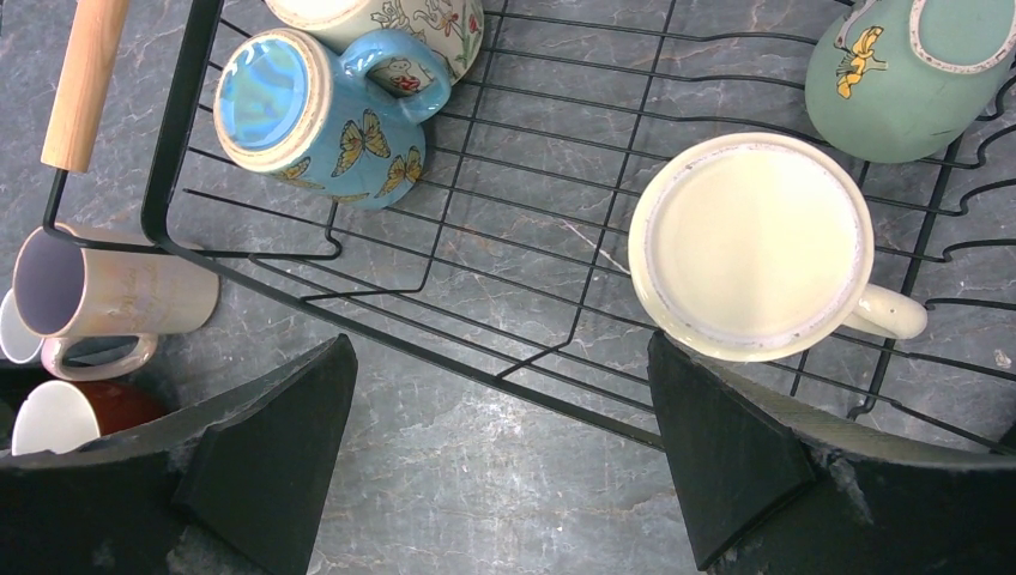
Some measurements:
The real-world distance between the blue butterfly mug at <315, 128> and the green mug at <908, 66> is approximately 0.288 m.
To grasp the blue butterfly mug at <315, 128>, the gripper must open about 0.086 m.
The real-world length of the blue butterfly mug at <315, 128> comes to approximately 0.127 m.
